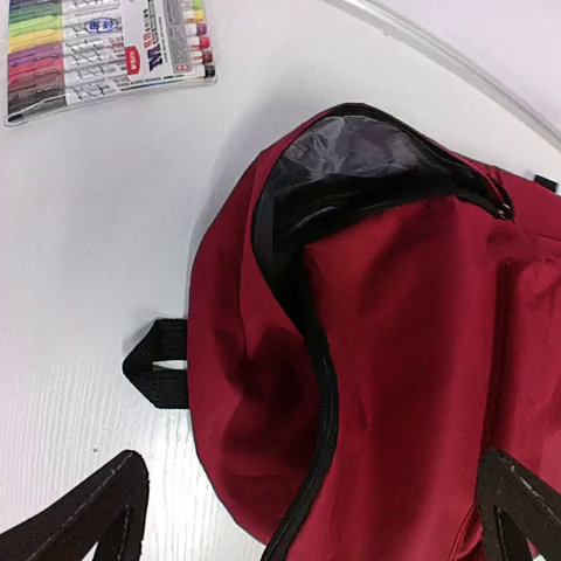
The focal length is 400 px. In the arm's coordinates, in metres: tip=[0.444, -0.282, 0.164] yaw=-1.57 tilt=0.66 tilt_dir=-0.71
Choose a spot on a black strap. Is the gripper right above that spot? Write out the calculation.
Black strap: at (161, 385)
Going straight down, the gripper lands at: (212, 376)
Offset right in the picture ≈ -0.026 m
Offset up in the picture ≈ -0.010 m
Picture right, in the arm's axes = (cos(yaw), sin(yaw)) = (cos(-1.57), sin(-1.57)) = (0.001, -1.000)
Picture up, in the arm's axes = (-sin(yaw), cos(yaw)) = (1.000, 0.001)
Move = offset right × picture right + offset up × picture up = -0.026 × (0.001, -1.000) + (-0.010) × (1.000, 0.001) = (-0.010, 0.026) m
New position = tip + move = (0.444, -0.282) + (-0.010, 0.026) = (0.434, -0.256) m
Length of the move = √((-0.010)² + 0.026²) = 0.028 m
Lined up (within 0.02 m)? 0.028 ≥ 0.02, so no
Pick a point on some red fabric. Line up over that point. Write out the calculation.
Red fabric: at (482, 332)
Going straight down, the gripper lands at: (212, 376)
Offset right in the picture ≈ 0.137 m
Offset up in the picture ≈ 0.023 m
Picture right, in the arm's axes = (cos(yaw), sin(yaw)) = (cos(-1.57), sin(-1.57)) = (0.001, -1.000)
Picture up, in the arm's axes = (-sin(yaw), cos(yaw)) = (1.000, 0.001)
Move = offset right × picture right + offset up × picture up = 0.137 × (0.001, -1.000) + 0.023 × (1.000, 0.001) = (0.023, -0.137) m
New position = tip + move = (0.444, -0.282) + (0.023, -0.137) = (0.467, -0.419) m
Length of the move = √(0.023² + (-0.137)²) = 0.139 m
Lined up before moving (within 0.02 m)? 0.139 ≥ 0.02, so no
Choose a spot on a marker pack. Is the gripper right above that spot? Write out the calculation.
Marker pack: at (78, 53)
Going straight down, the gripper lands at: (212, 376)
Offset right in the picture ≈ -0.094 m
Offset up in the picture ≈ 0.199 m
Picture right, in the arm's axes = (cos(yaw), sin(yaw)) = (cos(-1.57), sin(-1.57)) = (0.001, -1.000)
Picture up, in the arm's axes = (-sin(yaw), cos(yaw)) = (1.000, 0.001)
Move = offset right × picture right + offset up × picture up = -0.094 × (0.001, -1.000) + 0.199 × (1.000, 0.001) = (0.199, 0.094) m
New position = tip + move = (0.444, -0.282) + (0.199, 0.094) = (0.643, -0.188) m
Length of the move = √(0.199² + 0.094²) = 0.220 m
Lined up (within 0.02 m)? 0.220 ≥ 0.02, so no
